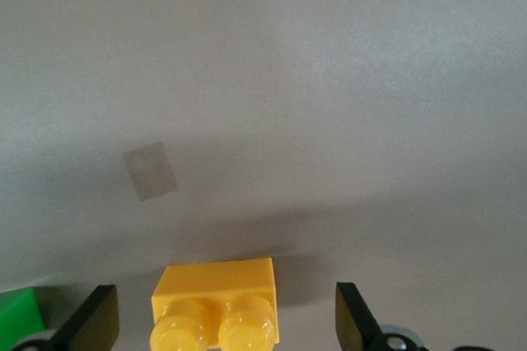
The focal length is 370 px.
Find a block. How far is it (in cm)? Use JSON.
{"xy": [217, 304], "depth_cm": 18.5}
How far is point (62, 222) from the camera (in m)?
0.214
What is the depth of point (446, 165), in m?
0.215
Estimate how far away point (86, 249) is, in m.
0.216
